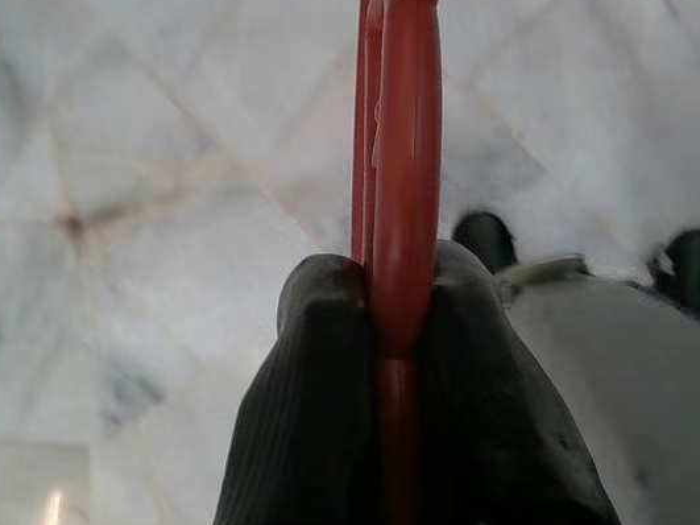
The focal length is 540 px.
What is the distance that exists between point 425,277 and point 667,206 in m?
0.620

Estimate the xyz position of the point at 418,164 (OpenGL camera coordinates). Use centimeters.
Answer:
(0.9, 1.3, -6.8)

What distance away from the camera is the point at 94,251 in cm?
70.4

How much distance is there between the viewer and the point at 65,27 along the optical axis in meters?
0.669

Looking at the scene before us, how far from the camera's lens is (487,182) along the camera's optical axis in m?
0.607

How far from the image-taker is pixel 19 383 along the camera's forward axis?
770 millimetres

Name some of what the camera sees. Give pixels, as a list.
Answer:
- red hanger (398, 127)

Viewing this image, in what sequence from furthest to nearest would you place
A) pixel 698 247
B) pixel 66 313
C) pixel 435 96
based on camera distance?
pixel 66 313 → pixel 698 247 → pixel 435 96

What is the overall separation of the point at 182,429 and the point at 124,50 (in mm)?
503

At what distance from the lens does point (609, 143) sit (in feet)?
1.907

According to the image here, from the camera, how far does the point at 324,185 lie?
2.088 ft

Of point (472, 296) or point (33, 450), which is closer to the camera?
point (472, 296)

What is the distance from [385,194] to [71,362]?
793 millimetres

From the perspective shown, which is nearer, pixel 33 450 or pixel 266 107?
pixel 266 107

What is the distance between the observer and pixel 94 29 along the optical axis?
659mm

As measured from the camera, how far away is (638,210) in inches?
23.19

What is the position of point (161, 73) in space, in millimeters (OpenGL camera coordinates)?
(-236, 237, -648)

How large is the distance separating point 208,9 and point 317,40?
0.462ft
